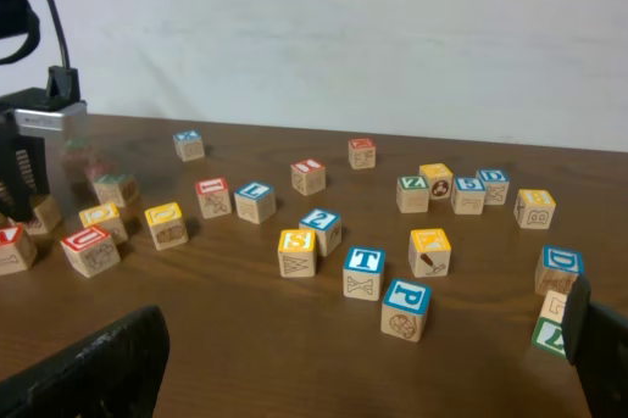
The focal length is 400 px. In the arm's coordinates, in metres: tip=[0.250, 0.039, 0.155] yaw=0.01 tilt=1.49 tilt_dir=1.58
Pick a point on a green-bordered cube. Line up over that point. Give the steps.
Green-bordered cube: at (411, 184)
Going straight down, the gripper lands: below the image
Gap right in the image ≈ 0.048 m
Gap up in the image ≈ 0.310 m
Image right, in the arm's axes = (cos(yaw), sin(yaw)) = (cos(0.01), sin(0.01)) = (1.000, 0.010)
Image up, in the arm's axes = (-sin(yaw), cos(yaw)) = (-0.010, 1.000)
Move = gap right * image right + gap up * image up = 0.048 * (1.000, 0.010) + 0.310 * (-0.010, 1.000) = (0.045, 0.310) m
New position = tip + move = (0.250, 0.039) + (0.045, 0.310) = (0.295, 0.349) m
Distance to move = sqrt(0.045^2 + 0.310^2) = 0.313 m
Lined up before moving (within 0.02 m)? 0.313 >= 0.02, so no
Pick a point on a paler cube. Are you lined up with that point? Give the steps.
Paler cube: at (365, 258)
Going straight down, the gripper lands: below the image
Gap right in the image ≈ -0.001 m
Gap up in the image ≈ 0.187 m
Image right, in the arm's axes = (cos(yaw), sin(yaw)) = (cos(0.01), sin(0.01)) = (1.000, 0.010)
Image up, in the arm's axes = (-sin(yaw), cos(yaw)) = (-0.010, 1.000)
Move = gap right * image right + gap up * image up = -0.001 * (1.000, 0.010) + 0.187 * (-0.010, 1.000) = (-0.003, 0.187) m
New position = tip + move = (0.250, 0.039) + (-0.003, 0.187) = (0.247, 0.226) m
Distance to move = sqrt((-0.003)^2 + 0.187^2) = 0.187 m
Lined up (within 0.02 m)? 0.187 >= 0.02, so no
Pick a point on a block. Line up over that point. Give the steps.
Block: at (406, 300)
Going straight down, the gripper lands: below the image
Gap right in the image ≈ 0.028 m
Gap up in the image ≈ 0.144 m
Image right, in the arm's axes = (cos(yaw), sin(yaw)) = (cos(0.01), sin(0.01)) = (1.000, 0.010)
Image up, in the arm's axes = (-sin(yaw), cos(yaw)) = (-0.010, 1.000)
Move = gap right * image right + gap up * image up = 0.028 * (1.000, 0.010) + 0.144 * (-0.010, 1.000) = (0.027, 0.144) m
New position = tip + move = (0.250, 0.039) + (0.027, 0.144) = (0.277, 0.183) m
Distance to move = sqrt(0.027^2 + 0.144^2) = 0.147 m
Lined up before moving (within 0.02 m)? 0.147 >= 0.02, so no
